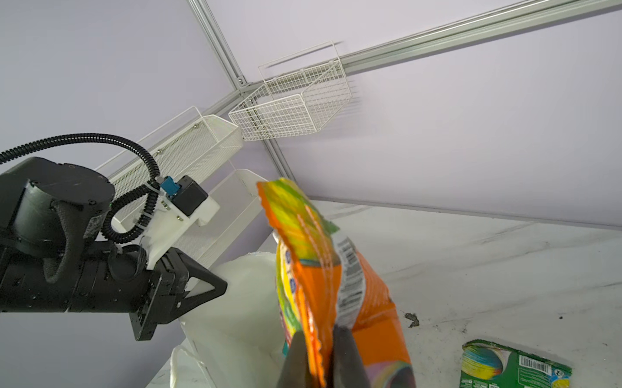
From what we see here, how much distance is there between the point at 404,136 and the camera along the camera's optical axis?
0.68m

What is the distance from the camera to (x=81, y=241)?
0.791 ft

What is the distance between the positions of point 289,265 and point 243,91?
878 millimetres

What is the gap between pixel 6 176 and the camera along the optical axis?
21.5cm

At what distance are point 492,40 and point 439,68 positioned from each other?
9.6 centimetres

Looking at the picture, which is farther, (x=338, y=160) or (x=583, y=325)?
(x=338, y=160)

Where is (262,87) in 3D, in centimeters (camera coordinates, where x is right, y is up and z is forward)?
(-13.8, 28.9, 82.6)

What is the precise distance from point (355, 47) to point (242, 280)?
488mm

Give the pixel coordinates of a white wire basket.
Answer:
(296, 110)

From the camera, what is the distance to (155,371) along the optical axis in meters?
0.80

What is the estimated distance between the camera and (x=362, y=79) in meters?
0.65

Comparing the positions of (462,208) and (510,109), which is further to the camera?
(462,208)

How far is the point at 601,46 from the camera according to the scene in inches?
15.39

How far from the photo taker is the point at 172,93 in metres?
0.76

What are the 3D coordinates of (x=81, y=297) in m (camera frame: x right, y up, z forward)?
(-0.204, -0.085, 0.272)

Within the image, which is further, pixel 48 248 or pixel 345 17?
pixel 345 17

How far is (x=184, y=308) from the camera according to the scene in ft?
1.15

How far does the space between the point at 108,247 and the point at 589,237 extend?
739mm
